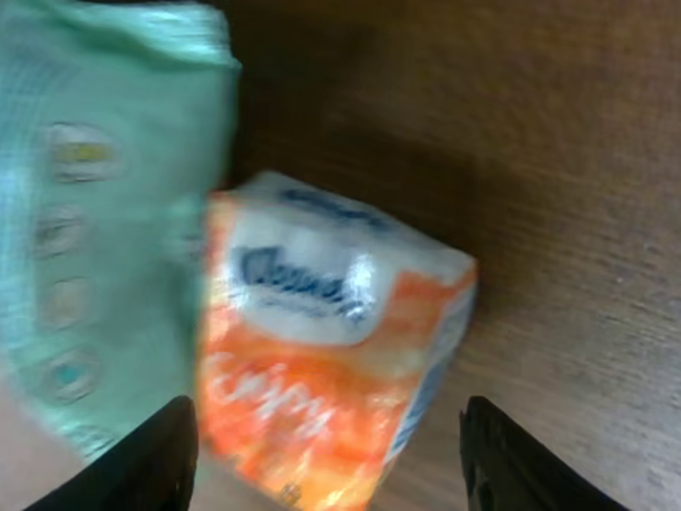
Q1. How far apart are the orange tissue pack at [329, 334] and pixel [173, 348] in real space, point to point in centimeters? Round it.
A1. 5 centimeters

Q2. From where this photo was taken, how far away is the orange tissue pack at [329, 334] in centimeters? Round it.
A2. 9 centimeters

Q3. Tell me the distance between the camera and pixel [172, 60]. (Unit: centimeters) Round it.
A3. 8 centimeters

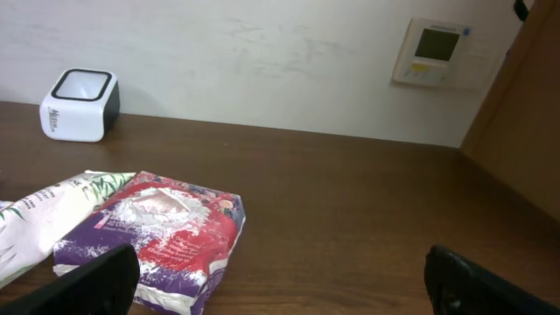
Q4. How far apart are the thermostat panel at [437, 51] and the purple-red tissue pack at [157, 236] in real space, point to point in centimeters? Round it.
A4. 61 centimeters

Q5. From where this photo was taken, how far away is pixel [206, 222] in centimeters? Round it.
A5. 26 centimeters

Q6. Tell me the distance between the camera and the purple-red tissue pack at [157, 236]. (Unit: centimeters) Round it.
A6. 24 centimeters

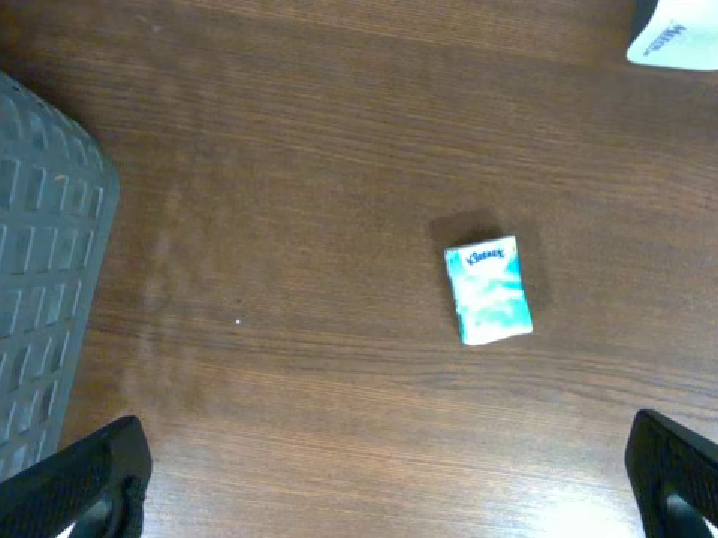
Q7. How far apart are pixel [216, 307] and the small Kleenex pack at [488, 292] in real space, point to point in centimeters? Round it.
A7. 21 centimeters

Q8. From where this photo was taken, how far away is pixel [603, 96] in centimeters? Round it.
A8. 38 centimeters

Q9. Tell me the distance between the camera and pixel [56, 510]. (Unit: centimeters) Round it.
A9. 7 centimeters

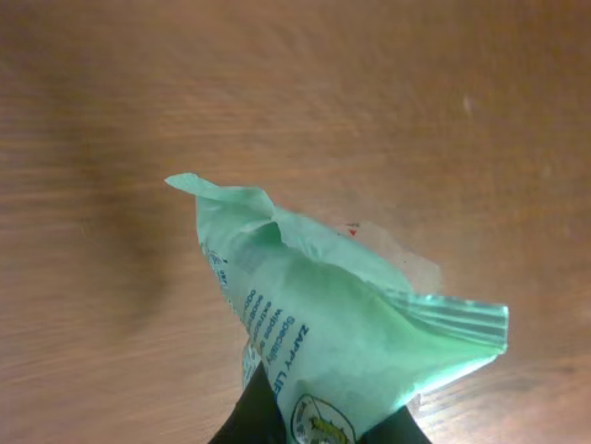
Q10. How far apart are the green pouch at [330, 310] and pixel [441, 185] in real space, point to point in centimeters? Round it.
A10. 19 centimeters

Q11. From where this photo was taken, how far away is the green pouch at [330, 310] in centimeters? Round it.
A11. 8 centimeters

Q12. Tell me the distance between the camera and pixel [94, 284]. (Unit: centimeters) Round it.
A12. 18 centimeters

